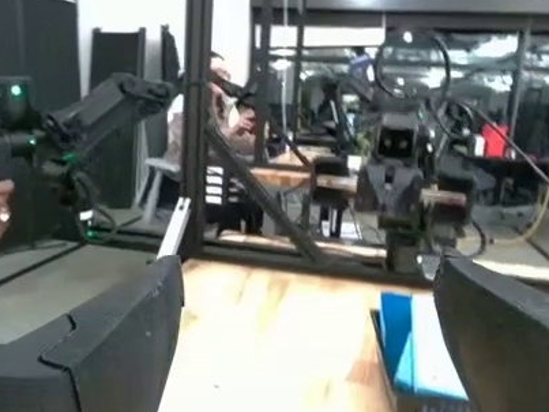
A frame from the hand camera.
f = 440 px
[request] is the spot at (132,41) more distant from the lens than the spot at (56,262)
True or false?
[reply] True
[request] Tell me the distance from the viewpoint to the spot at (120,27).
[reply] Roughly 12.3 ft
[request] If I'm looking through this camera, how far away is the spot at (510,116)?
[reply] Roughly 13.6 ft
